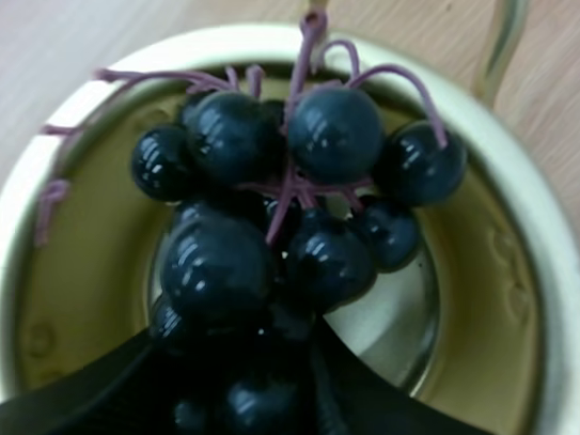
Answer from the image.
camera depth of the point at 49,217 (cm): 12.7
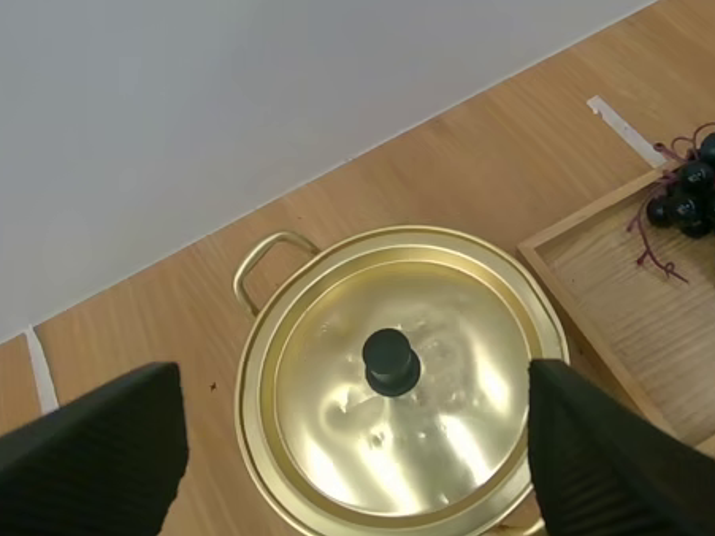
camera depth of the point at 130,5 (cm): 32.1
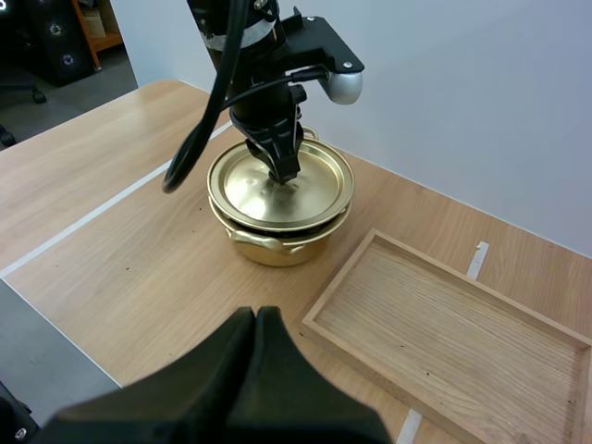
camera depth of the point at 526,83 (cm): 38.9
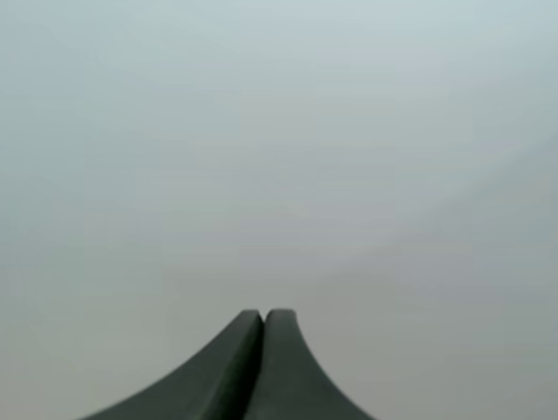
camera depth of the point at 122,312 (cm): 58.3
